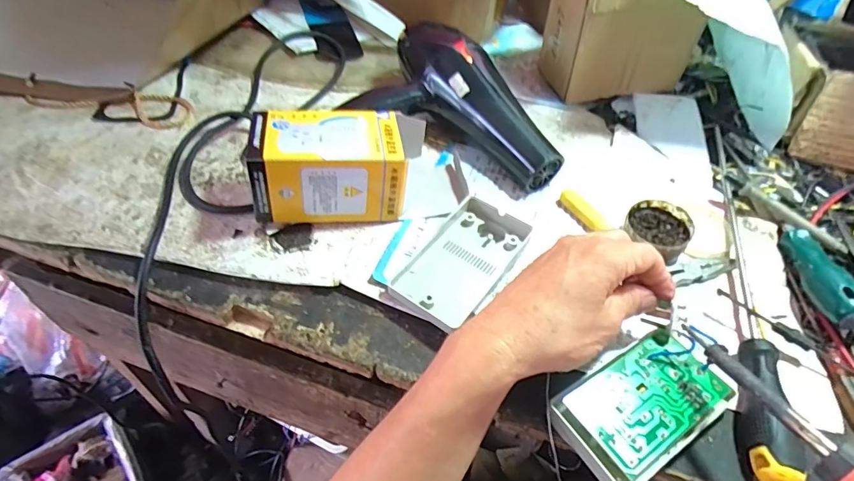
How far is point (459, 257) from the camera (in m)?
0.346
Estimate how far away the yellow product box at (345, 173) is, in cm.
38.6
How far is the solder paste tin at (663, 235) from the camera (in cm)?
39.5
